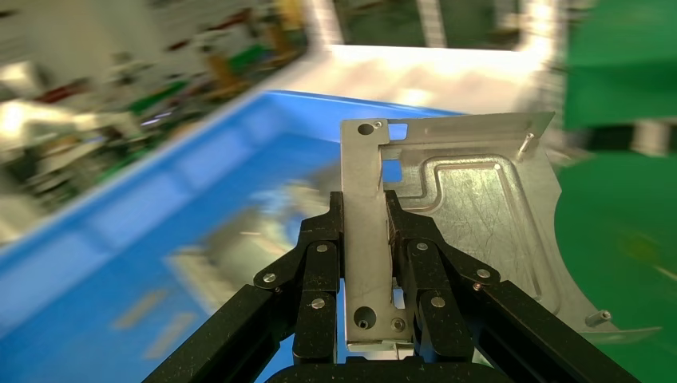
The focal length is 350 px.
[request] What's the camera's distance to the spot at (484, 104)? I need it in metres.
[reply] 0.470
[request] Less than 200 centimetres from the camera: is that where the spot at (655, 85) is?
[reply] yes
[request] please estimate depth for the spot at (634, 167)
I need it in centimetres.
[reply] 69.3
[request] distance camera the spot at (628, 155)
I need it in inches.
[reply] 28.5
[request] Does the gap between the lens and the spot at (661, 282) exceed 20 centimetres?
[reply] yes
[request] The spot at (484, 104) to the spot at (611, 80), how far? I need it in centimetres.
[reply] 77.1
